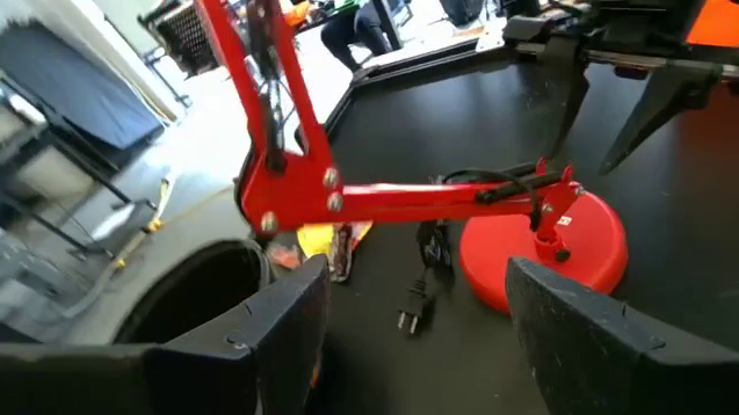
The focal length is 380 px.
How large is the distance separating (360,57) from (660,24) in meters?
2.825

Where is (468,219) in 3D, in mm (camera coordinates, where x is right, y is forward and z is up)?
(115, 440, -14)

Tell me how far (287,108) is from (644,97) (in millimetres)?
234

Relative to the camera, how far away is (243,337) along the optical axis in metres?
0.062

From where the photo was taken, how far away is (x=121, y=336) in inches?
13.77

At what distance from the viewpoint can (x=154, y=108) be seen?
4051 millimetres

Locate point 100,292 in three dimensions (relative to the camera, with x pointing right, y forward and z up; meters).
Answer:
(-1.920, 2.660, -0.608)

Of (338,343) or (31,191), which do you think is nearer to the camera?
(338,343)

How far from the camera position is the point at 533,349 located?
8.9 centimetres

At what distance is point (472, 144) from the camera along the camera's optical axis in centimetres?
53.3

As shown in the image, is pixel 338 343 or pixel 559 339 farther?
pixel 338 343

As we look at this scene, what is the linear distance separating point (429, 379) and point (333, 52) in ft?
9.151

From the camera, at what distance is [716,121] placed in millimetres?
383

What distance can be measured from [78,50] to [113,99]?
479 mm

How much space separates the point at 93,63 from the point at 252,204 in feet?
14.805

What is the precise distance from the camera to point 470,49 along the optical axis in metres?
0.727

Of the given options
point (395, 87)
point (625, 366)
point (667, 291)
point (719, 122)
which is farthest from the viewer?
point (395, 87)

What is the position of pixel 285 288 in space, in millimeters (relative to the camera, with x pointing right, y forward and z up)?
(-19, 83, -18)

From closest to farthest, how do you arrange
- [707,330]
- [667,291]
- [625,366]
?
1. [625,366]
2. [707,330]
3. [667,291]

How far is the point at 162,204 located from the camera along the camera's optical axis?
129.55 inches

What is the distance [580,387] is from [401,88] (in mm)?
736

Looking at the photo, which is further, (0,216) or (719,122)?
(0,216)

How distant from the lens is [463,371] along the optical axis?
321 millimetres
